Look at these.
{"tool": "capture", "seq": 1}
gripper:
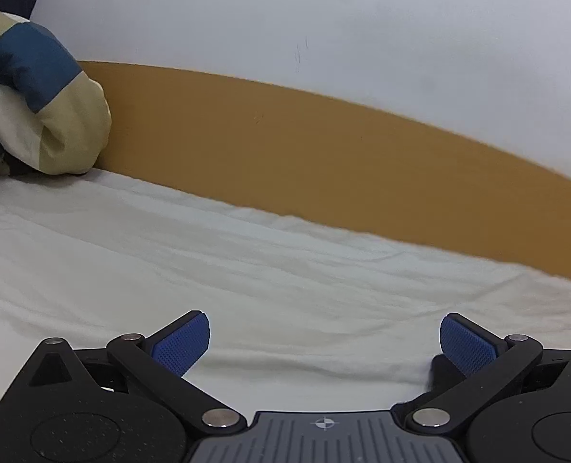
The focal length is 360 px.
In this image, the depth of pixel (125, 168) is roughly 624 mm.
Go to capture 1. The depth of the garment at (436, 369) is 259 mm.
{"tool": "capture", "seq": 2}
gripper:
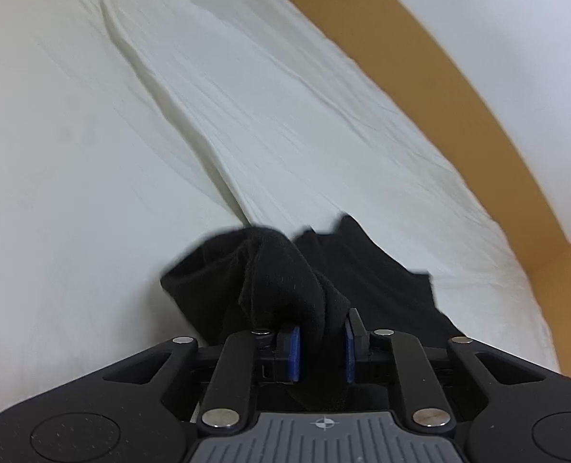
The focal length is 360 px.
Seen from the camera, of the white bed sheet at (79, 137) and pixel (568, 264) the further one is pixel (568, 264).
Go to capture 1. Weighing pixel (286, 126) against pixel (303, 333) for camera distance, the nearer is pixel (303, 333).
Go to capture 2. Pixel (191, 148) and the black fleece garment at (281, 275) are 255 mm apart.
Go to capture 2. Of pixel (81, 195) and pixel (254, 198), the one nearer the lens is pixel (81, 195).
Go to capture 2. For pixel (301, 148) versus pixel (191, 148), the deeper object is pixel (301, 148).
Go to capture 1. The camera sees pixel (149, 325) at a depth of 247 mm.
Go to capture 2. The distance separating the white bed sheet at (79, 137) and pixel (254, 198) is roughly 182 mm.
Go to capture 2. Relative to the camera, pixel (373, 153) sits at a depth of 651 mm.
